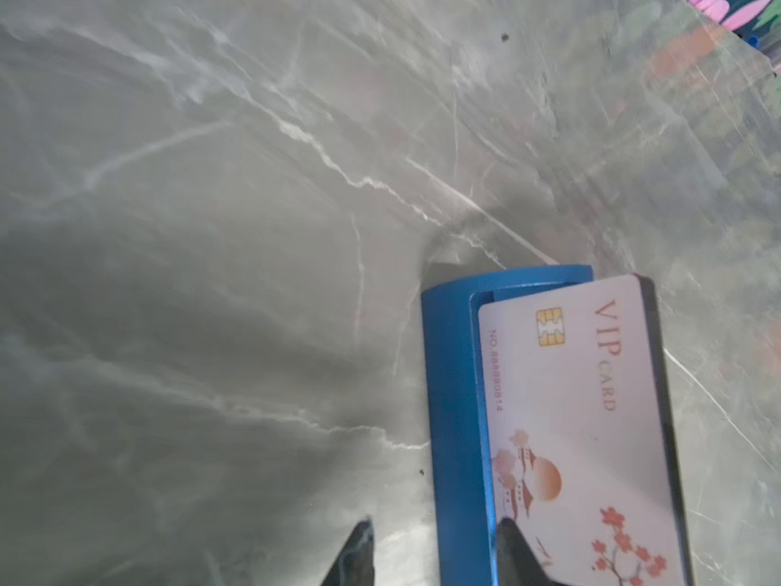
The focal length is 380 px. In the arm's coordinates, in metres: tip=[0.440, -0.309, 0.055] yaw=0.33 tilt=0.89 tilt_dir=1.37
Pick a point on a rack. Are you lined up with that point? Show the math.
Rack: pixel (454, 440)
Spot straight below the gripper: (387, 512)
Gap right in the image ≈ 0.018 m
Gap up in the image ≈ 0.021 m
Image right, in the arm's axes = (cos(yaw), sin(yaw)) = (cos(0.33), sin(0.33)) = (0.946, 0.324)
Image up, in the arm's axes = (-sin(yaw), cos(yaw)) = (-0.324, 0.946)
Move = gap right × image right + gap up × image up = 0.018 × (0.946, 0.324) + 0.021 × (-0.324, 0.946) = (0.010, 0.026) m
New position = tip + move = (0.440, -0.309) + (0.010, 0.026) = (0.450, -0.283) m
Distance to move = √(0.010² + 0.026²) = 0.028 m
Lined up (within 0.02 m)? 0.028 ≥ 0.02, so no
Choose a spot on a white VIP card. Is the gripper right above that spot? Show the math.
White VIP card: pixel (579, 440)
Spot straight below the gripper: (387, 512)
Gap right in the image ≈ 0.040 m
Gap up in the image ≈ 0.021 m
Image right, in the arm's axes = (cos(yaw), sin(yaw)) = (cos(0.33), sin(0.33)) = (0.946, 0.324)
Image up, in the arm's axes = (-sin(yaw), cos(yaw)) = (-0.324, 0.946)
Move = gap right × image right + gap up × image up = 0.040 × (0.946, 0.324) + 0.021 × (-0.324, 0.946) = (0.031, 0.033) m
New position = tip + move = (0.440, -0.309) + (0.031, 0.033) = (0.471, -0.276) m
Distance to move = √(0.031² + 0.033²) = 0.045 m
Lined up (within 0.02 m)? 0.045 ≥ 0.02, so no
